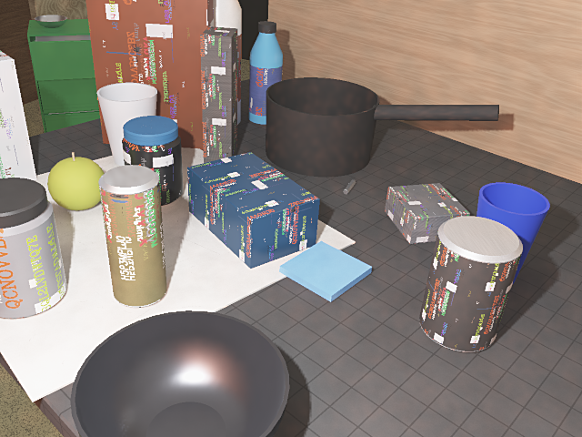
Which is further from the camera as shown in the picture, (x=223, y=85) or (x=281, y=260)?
(x=223, y=85)

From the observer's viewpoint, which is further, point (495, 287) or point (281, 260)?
point (281, 260)

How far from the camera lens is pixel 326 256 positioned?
0.653m

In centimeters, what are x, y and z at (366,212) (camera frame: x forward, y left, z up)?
(76.3, -9.9, 0.8)

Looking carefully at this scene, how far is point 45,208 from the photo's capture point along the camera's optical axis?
52.7 centimetres

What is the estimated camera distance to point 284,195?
0.655 meters

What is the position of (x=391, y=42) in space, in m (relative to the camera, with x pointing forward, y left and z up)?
(1.028, -0.178, 0.312)

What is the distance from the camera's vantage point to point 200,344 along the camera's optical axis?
0.490 meters

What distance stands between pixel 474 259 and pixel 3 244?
404 mm

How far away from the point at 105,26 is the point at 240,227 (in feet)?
1.274

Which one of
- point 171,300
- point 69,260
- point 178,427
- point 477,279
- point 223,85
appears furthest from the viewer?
point 223,85

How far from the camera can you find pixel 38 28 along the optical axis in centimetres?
215.0

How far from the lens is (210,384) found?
48.3cm

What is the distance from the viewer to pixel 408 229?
2.298 feet

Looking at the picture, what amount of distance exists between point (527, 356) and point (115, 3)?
2.214 feet

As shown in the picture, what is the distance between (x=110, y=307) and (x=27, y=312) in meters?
0.074

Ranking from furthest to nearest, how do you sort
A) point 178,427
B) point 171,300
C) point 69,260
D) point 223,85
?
point 223,85 > point 69,260 > point 171,300 > point 178,427

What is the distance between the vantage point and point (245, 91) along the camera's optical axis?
3.771ft

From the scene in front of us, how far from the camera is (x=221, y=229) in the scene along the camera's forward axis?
671 millimetres

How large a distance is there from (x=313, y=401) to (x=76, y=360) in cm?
21.0

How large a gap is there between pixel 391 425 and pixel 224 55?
0.512 meters

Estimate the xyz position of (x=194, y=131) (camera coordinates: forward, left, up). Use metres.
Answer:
(0.887, 0.148, 0.133)

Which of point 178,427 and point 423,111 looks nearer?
point 178,427
